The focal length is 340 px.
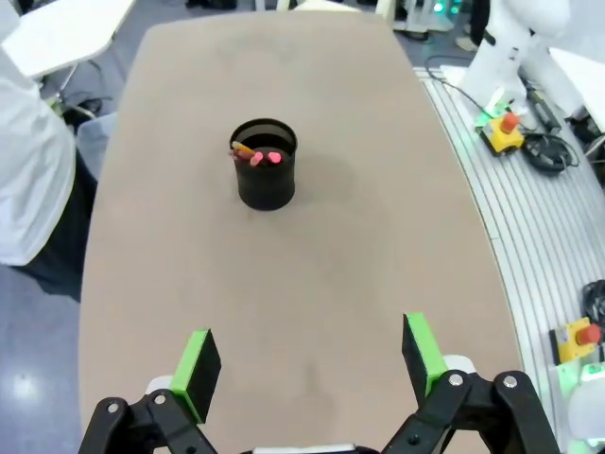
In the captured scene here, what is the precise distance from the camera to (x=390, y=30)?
0.711m

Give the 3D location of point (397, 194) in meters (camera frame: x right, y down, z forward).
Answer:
(0.138, -0.062, 0.500)

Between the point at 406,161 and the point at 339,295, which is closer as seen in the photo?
the point at 339,295

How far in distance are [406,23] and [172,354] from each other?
262.8 cm

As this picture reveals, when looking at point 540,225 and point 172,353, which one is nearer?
point 172,353

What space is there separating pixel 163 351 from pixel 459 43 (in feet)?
9.352

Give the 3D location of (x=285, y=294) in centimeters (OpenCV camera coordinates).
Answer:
(-2.4, 7.4, 42.5)

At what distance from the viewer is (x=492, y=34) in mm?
611

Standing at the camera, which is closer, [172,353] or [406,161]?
[172,353]

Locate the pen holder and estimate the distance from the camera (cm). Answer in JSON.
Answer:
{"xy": [265, 176], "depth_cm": 40.3}

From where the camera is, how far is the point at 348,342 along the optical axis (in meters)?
0.402

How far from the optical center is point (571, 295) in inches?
22.96

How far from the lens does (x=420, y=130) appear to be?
563 mm

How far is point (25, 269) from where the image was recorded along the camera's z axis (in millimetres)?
546

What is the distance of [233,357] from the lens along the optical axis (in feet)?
1.269

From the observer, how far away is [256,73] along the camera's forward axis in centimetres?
60.6

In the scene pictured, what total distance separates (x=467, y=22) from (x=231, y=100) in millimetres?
3001

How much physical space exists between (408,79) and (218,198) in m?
0.447
